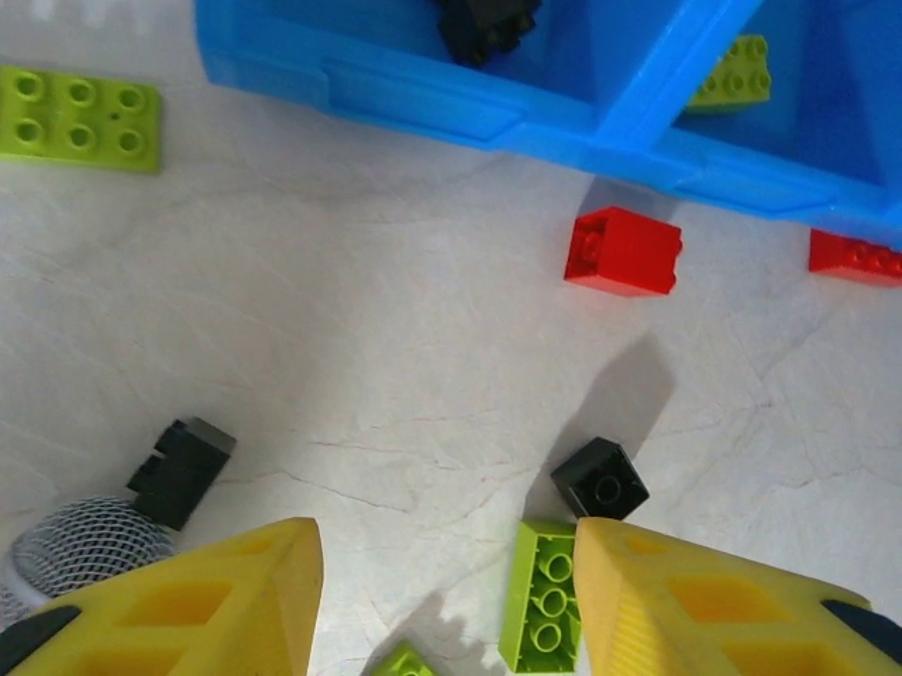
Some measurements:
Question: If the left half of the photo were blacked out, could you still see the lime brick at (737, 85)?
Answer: yes

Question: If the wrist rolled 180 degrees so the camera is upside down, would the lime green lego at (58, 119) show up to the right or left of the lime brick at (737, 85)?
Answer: right

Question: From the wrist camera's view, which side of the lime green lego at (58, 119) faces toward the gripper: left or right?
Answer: right

